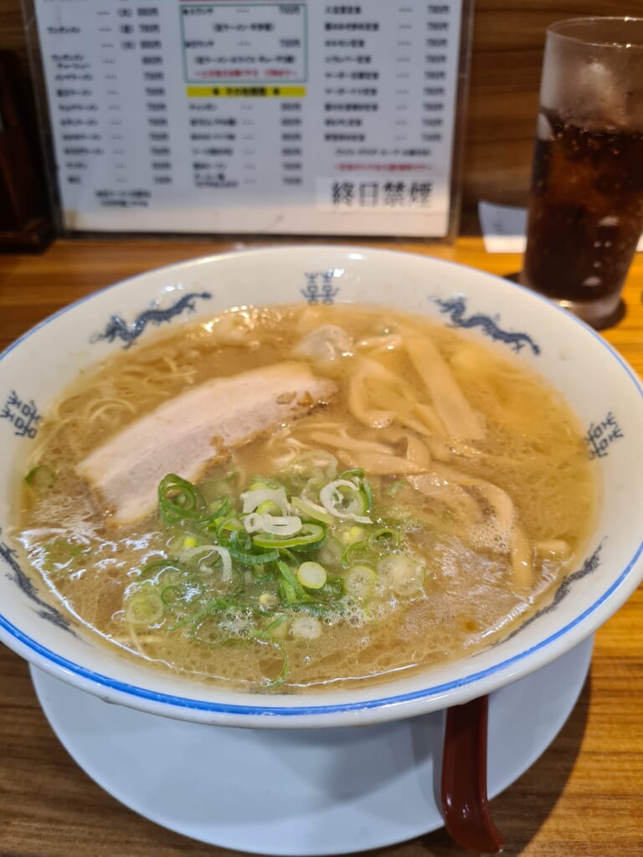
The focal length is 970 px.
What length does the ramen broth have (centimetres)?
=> 18.1 cm
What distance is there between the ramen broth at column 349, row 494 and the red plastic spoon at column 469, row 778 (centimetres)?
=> 9.4 cm
